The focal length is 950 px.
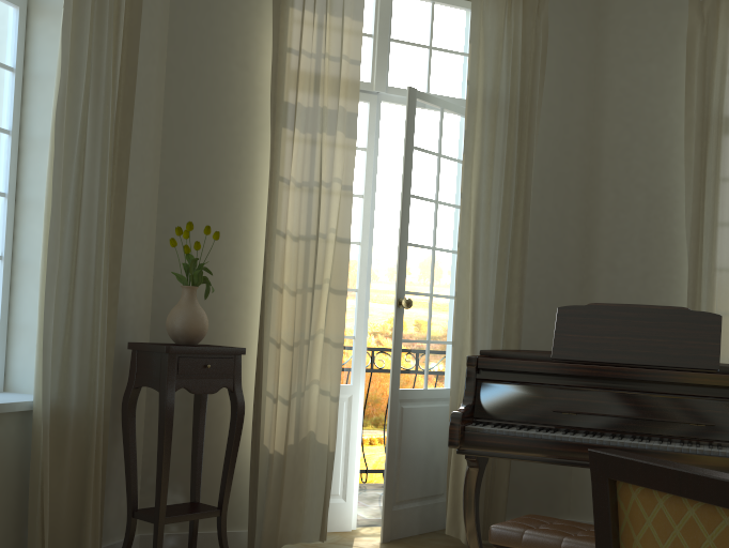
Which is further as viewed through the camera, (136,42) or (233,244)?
(233,244)

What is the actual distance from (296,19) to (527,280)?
215 centimetres

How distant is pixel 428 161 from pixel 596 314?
184cm

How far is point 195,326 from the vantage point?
15.2 ft

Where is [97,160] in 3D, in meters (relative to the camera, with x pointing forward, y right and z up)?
(4.19, -1.18, 0.50)

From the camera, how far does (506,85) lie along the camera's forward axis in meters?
5.79

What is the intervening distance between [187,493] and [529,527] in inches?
86.9

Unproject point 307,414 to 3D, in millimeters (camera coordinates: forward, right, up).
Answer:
(5237, -319, -782)

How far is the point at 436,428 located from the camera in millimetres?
5931

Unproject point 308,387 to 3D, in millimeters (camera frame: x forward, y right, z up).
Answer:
(5234, -312, -632)

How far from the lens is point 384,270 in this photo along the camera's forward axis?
43.9 feet

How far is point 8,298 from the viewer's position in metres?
4.37

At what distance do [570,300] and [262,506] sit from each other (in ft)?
7.97

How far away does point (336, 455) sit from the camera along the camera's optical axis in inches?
226

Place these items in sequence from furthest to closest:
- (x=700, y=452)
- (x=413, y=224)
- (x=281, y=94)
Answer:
(x=413, y=224), (x=281, y=94), (x=700, y=452)

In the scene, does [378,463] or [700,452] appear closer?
[700,452]

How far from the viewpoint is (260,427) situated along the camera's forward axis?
501cm

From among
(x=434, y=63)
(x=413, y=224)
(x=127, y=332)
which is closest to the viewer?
(x=127, y=332)

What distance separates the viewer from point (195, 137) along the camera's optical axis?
5.10m

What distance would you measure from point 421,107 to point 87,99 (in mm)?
2290

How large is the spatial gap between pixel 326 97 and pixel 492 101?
3.49 ft

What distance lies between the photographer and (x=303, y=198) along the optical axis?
5157 millimetres

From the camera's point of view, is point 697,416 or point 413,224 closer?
point 697,416
